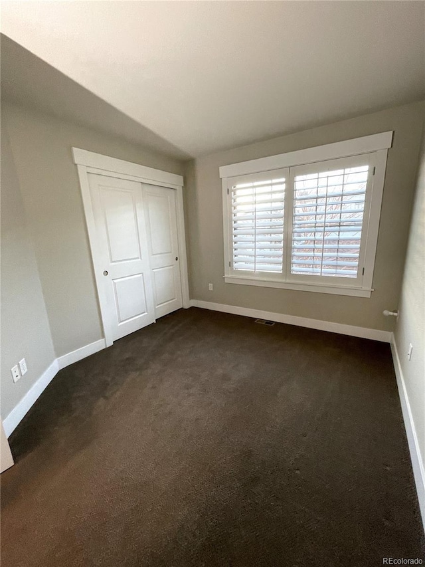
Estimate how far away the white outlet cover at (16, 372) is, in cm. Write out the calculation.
Edge pixels: (13, 366), (17, 381)
Physical size ≈ 11.8 cm
Apparent size = √((17 - 13)² + (381 - 366)²) = 16 px
Focal length ≈ 220 px
Depth = focal length · physical size / apparent size = 220 · 11.8 / 16 = 162.2 cm
